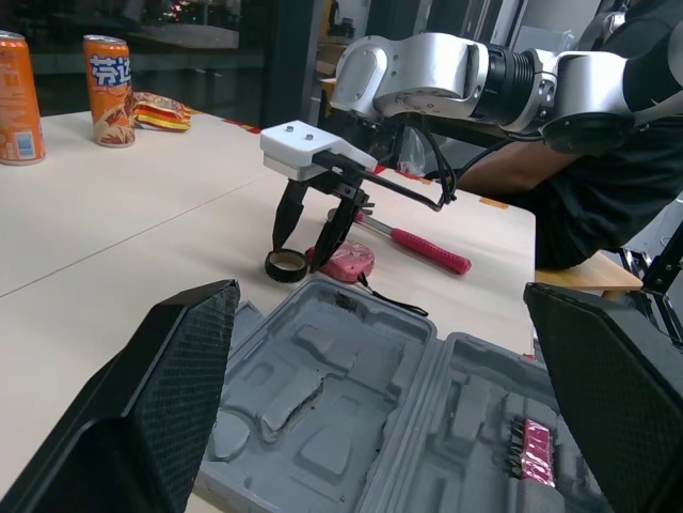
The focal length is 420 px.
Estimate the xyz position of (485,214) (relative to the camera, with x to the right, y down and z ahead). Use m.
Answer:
(0.211, -0.069, 0.645)

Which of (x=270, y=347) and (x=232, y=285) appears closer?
(x=232, y=285)

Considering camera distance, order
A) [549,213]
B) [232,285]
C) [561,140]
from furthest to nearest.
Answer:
[549,213] > [561,140] > [232,285]

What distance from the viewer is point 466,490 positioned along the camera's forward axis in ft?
0.761

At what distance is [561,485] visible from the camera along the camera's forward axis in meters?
0.244

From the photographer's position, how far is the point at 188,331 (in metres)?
0.072

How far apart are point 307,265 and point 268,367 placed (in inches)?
5.56

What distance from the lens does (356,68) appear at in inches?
13.29

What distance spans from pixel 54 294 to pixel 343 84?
27.7 centimetres

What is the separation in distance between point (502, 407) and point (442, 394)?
0.044 metres

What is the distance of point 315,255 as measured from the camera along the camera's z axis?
0.394 metres

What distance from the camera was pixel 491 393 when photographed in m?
0.297

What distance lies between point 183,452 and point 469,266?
43.2cm

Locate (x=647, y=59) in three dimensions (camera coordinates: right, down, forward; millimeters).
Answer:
(224, -149, 312)

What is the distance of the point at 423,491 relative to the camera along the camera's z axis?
8.85 inches

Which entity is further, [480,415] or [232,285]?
[480,415]

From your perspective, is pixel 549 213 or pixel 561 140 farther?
pixel 549 213

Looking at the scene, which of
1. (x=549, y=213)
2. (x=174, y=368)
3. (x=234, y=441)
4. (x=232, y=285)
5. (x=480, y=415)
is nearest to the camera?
(x=174, y=368)

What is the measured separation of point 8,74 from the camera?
17.77 inches

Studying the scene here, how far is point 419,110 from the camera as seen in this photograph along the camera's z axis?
34.0 cm

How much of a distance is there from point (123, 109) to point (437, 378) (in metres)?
0.543

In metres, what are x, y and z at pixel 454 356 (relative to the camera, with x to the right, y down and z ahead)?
(0.083, 0.075, 0.326)

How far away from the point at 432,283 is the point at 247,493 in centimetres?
28.9
